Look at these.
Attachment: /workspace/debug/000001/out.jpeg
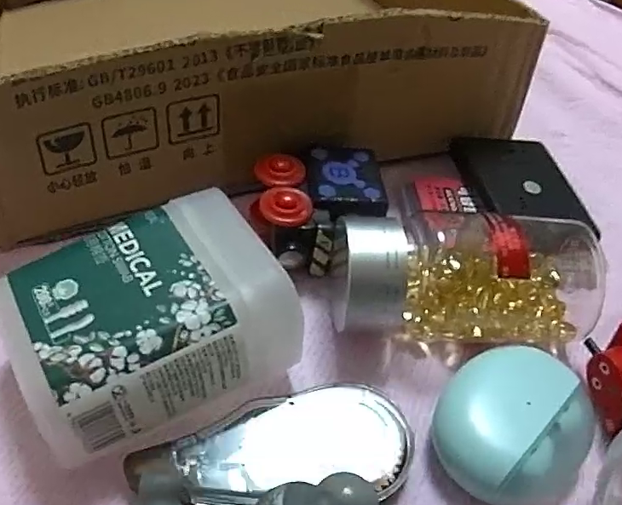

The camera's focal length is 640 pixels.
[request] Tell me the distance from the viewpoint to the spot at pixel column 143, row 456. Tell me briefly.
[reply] Looks like 0.173m.
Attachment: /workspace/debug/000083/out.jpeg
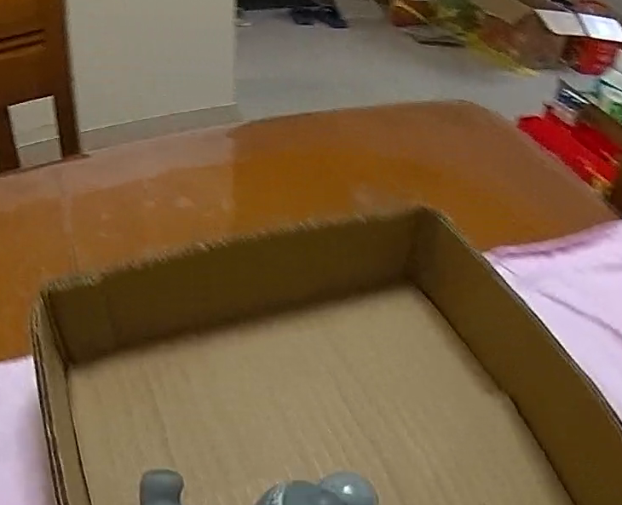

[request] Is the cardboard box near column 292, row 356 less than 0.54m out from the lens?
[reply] yes
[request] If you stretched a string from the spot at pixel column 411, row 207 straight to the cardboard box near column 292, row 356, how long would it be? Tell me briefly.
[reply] Straight line: 0.123m.
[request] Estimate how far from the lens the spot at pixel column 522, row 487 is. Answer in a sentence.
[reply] I'd estimate 0.307m.
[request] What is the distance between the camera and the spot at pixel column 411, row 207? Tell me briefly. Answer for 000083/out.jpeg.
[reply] 0.407m from the camera.
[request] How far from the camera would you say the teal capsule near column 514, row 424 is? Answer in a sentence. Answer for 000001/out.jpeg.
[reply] It's 0.180m away.
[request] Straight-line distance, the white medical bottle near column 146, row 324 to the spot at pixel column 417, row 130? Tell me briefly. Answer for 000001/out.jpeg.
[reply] Just about 0.167m.
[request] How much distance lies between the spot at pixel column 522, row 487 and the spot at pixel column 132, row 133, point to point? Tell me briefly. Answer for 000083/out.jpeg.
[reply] Just about 2.061m.
